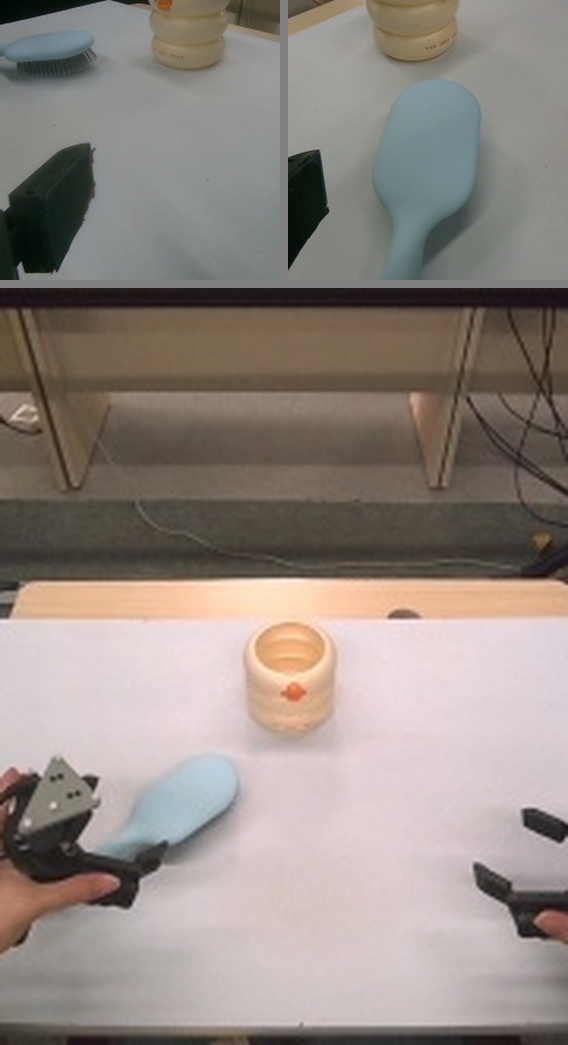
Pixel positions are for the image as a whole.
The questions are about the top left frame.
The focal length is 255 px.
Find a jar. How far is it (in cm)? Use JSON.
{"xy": [188, 36], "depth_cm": 30.6}
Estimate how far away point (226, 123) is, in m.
0.249
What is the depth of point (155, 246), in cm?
15.4
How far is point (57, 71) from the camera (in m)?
0.339
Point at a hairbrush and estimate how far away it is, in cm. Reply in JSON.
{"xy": [21, 51], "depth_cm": 31.2}
